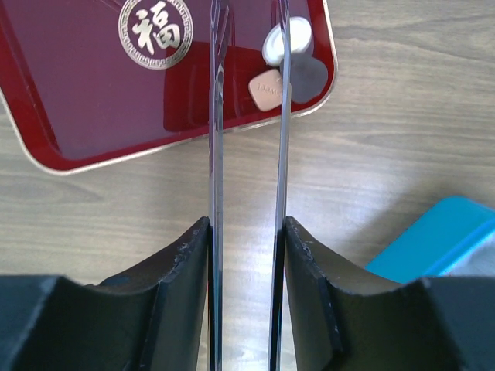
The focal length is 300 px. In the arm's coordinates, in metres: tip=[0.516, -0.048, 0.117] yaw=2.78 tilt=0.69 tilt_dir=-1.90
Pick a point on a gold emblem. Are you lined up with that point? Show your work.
Gold emblem: pixel (155, 28)
Where the gripper would land if lowered straight down: (252, 185)
Offset right in the picture ≈ -0.070 m
Offset up in the picture ≈ 0.119 m
Picture right, in the arm's axes = (cos(yaw), sin(yaw)) = (cos(2.78), sin(2.78)) = (-0.935, 0.354)
Picture up, in the arm's axes = (-sin(yaw), cos(yaw)) = (-0.354, -0.935)
Move = offset right × picture right + offset up × picture up = -0.070 × (-0.935, 0.354) + 0.119 × (-0.354, -0.935) = (0.023, -0.136) m
Goal = tip + move = (0.516, -0.048) + (0.023, -0.136) = (0.539, -0.184) m
Length of the move = √(0.023² + (-0.136)²) = 0.138 m
Lined up (within 0.02 m)? 0.138 ≥ 0.02, so no
